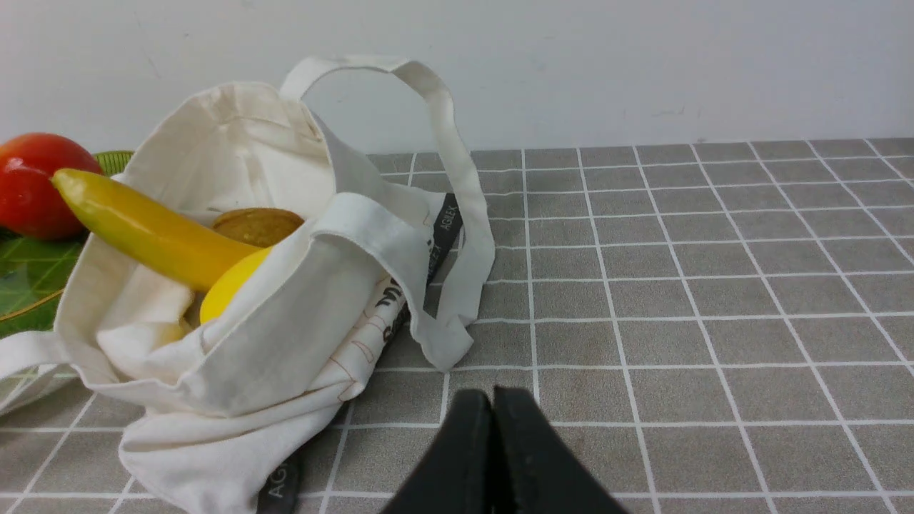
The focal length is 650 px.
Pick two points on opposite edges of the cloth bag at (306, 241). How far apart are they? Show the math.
Physical size ≈ 29.6 cm
Edges: (139, 480), (428, 68)
Apparent size = √((428 − 139)² + (480 − 68)²) = 503 px
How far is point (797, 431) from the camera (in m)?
0.312
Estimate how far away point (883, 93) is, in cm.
54.6
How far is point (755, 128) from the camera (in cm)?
57.5
